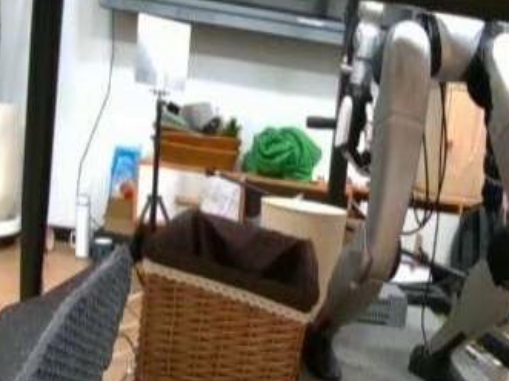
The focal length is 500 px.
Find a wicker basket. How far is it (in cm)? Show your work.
Location: (220, 346)
Endpoints: (140, 322), (297, 375)
Apparent size = sqrt((297 - 140)**2 + (375 - 322)**2) = 166 px
True size ~ 29.5 cm
Distance from the camera = focal length * true size / apparent size = 500 * 29.5 / 166 = 88.9 cm
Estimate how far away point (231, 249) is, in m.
1.255
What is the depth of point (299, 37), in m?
2.481
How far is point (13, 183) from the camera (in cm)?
222.6
